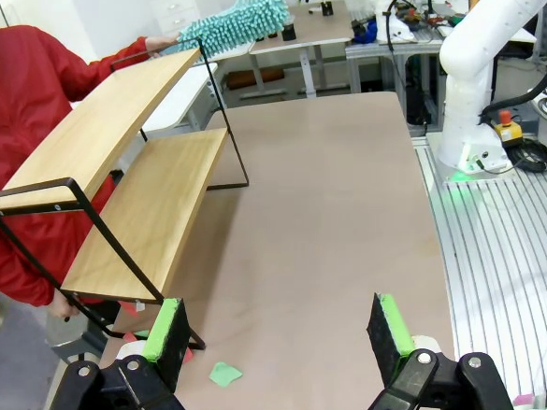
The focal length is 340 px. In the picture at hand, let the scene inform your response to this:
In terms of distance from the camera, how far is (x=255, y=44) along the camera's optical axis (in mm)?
1961

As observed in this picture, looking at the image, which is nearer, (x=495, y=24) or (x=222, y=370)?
(x=222, y=370)

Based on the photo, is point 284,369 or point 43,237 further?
point 43,237

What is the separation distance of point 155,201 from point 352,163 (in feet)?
1.473

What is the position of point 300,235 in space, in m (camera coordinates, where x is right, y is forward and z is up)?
(0.052, 0.648, -0.059)

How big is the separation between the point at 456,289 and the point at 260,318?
418mm

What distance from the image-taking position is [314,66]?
10.196ft

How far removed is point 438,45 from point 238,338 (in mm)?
1889

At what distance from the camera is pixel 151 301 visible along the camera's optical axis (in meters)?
0.416

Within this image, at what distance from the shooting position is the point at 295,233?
2.149 ft

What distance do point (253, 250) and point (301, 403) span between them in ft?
1.008

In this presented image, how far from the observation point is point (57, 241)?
60.8 centimetres

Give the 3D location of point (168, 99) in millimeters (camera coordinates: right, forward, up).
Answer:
(-438, 1331, 443)

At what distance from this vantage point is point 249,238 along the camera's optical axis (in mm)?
671

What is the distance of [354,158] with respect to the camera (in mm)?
782

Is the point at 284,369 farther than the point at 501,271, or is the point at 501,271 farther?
the point at 501,271

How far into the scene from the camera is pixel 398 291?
515 millimetres
